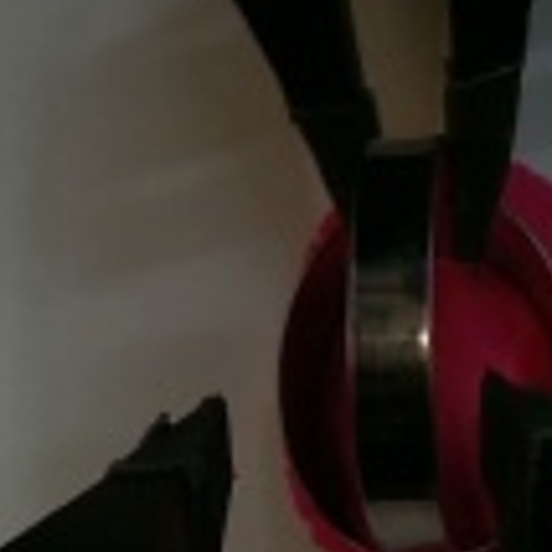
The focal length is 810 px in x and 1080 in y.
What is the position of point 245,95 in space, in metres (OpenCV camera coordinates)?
(-0.008, -0.035, 0.215)

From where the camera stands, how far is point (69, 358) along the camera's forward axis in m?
0.21

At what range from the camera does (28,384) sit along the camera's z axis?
214 mm

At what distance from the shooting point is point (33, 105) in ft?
0.76

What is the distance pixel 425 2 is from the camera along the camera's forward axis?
0.676 ft

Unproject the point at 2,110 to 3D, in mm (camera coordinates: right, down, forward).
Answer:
(-77, -35, 234)

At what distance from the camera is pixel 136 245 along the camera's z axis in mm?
214

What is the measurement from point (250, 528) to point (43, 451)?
0.06 metres

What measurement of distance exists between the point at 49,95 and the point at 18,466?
0.08 metres

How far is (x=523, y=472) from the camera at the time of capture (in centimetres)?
12.1

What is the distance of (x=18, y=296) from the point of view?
22.0cm

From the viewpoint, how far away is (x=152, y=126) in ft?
0.72

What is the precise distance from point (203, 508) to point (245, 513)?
0.236ft

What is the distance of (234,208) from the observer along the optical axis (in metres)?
0.21

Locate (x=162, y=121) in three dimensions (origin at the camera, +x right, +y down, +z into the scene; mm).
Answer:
(-30, -31, 219)
